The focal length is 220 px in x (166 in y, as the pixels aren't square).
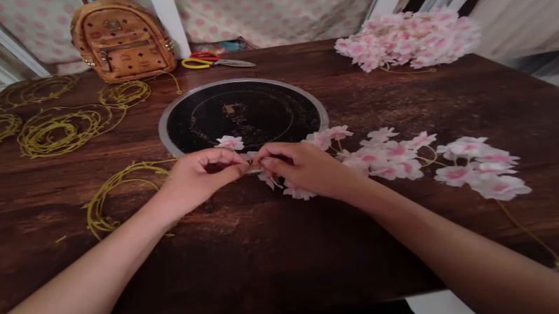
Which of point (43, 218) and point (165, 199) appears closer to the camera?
point (165, 199)

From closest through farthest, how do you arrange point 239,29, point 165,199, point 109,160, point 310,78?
point 165,199
point 109,160
point 310,78
point 239,29

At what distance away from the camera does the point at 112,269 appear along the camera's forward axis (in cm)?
19.9

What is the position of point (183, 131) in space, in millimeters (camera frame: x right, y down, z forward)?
(-174, -59, 371)

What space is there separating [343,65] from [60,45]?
0.787m

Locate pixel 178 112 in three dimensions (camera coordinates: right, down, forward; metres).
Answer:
(-0.201, -0.116, 0.400)

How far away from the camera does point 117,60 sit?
0.383m

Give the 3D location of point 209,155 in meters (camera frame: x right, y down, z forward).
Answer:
(-0.089, -0.001, 0.271)

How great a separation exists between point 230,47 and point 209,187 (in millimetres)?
645

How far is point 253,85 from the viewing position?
1.537ft

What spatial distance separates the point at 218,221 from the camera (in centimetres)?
28.9

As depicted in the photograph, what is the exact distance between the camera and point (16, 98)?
0.394m

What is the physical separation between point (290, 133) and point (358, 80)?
25.1cm

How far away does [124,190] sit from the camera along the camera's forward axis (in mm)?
297

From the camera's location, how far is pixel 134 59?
0.396m

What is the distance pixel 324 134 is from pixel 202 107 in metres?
0.244

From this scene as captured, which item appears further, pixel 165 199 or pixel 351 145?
pixel 351 145

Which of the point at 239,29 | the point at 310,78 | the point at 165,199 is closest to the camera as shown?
the point at 165,199

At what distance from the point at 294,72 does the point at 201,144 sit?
33.0 cm

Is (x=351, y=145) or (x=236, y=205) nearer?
(x=236, y=205)

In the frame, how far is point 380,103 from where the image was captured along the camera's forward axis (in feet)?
1.477

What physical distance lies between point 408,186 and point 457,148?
4.04 inches

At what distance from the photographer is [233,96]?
43.9 cm
